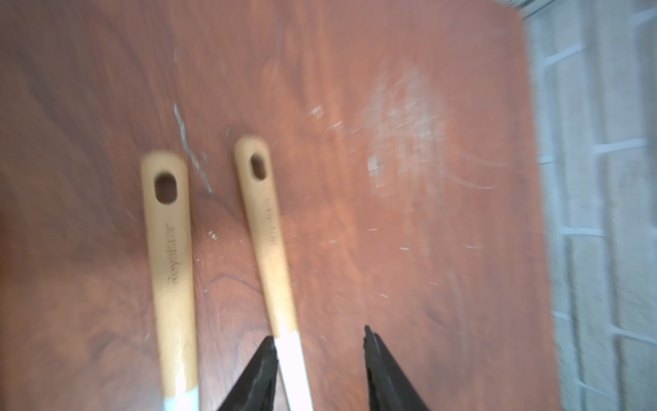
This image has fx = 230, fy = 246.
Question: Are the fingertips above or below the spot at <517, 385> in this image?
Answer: above

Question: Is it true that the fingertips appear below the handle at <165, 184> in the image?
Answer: yes

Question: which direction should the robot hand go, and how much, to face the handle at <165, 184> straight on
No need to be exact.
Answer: left: 10 cm; up: 4 cm

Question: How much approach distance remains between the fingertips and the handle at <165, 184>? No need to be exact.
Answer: 7 cm

